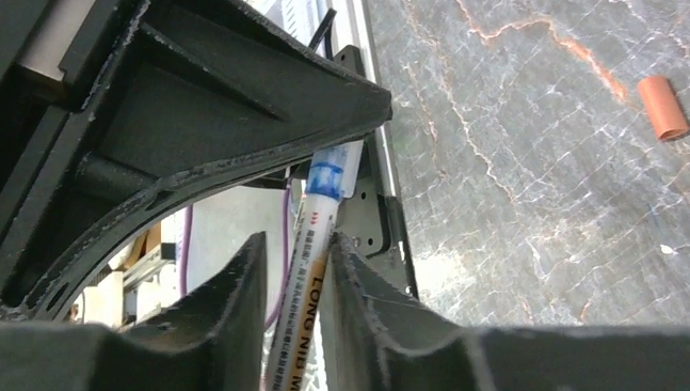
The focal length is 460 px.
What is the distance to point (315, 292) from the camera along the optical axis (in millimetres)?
136

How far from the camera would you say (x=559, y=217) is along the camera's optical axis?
0.276m

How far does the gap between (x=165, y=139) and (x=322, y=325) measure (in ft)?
1.092

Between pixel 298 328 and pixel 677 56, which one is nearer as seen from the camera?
pixel 298 328

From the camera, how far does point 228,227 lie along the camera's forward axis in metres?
0.610

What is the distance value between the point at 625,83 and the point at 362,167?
20.1 cm

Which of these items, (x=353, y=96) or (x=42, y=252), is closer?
(x=42, y=252)

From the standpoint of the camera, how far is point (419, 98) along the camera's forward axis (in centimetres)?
37.1

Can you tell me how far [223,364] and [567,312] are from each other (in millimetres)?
244

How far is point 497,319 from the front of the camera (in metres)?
0.299

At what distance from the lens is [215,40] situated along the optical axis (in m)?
0.134

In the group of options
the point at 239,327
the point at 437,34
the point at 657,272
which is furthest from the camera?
the point at 437,34

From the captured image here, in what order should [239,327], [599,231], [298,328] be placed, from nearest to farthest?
[239,327] < [298,328] < [599,231]

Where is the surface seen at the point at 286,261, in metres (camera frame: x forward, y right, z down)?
(0.482, -0.062, 0.069)

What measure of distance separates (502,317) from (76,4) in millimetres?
280

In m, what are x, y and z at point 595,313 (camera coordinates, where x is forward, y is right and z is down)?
(0.256, 0.132, 0.062)

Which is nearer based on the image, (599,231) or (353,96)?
(353,96)

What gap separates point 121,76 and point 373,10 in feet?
1.166

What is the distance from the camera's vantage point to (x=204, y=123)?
0.128m

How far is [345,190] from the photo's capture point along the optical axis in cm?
14.8

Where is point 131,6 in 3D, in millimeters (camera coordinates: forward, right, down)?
(111, -54, -48)

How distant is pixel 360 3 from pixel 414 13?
7.7cm

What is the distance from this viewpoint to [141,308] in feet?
2.788
